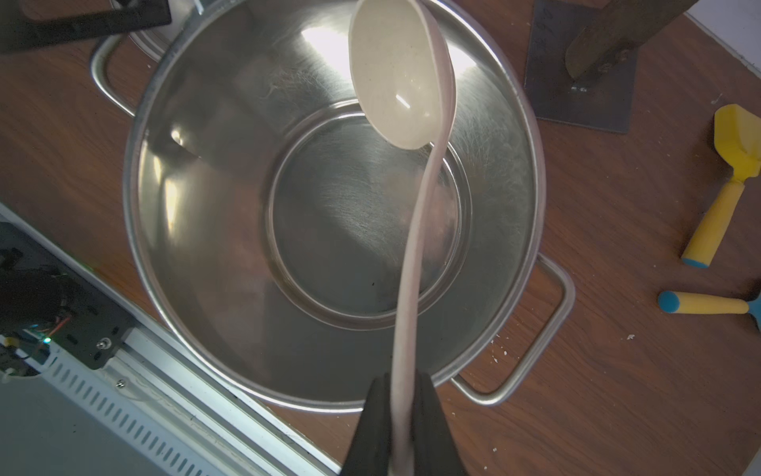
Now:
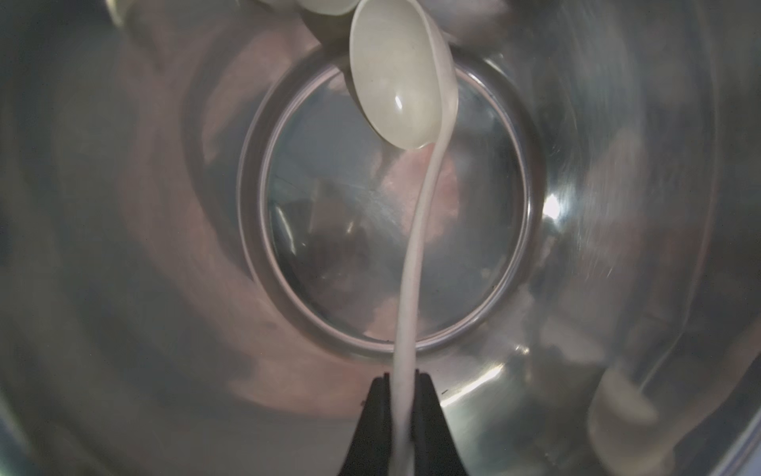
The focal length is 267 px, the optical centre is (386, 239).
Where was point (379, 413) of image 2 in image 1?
on the gripper
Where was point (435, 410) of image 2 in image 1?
on the gripper
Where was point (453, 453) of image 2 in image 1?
on the gripper
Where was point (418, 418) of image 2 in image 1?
on the gripper
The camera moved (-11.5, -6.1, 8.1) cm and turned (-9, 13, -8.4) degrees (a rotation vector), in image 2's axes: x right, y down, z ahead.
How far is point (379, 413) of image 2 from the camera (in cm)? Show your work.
Match in image 1: it moves with the camera, so can't triangulate
Depth by eye ≈ 7.2 cm
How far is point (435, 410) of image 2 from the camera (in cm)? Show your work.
Match in image 1: it moves with the camera, so can't triangulate
Depth by eye ≈ 7.4 cm
